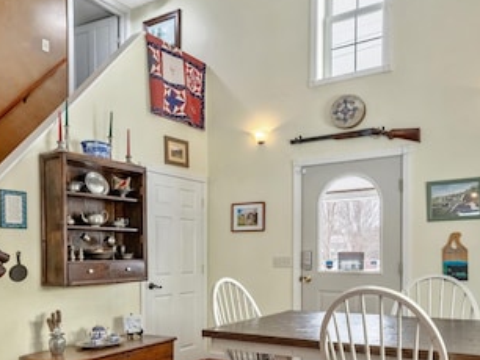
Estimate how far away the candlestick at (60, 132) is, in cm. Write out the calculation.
Endpoints: (60, 110), (60, 149)
True size ≈ 29.4 cm
Size in the image = 149 - 110 = 39 px
Focal length ≈ 490 px
Depth = focal length × true size / size in the image = 490 × 29.4 / 39 = 369.4 cm
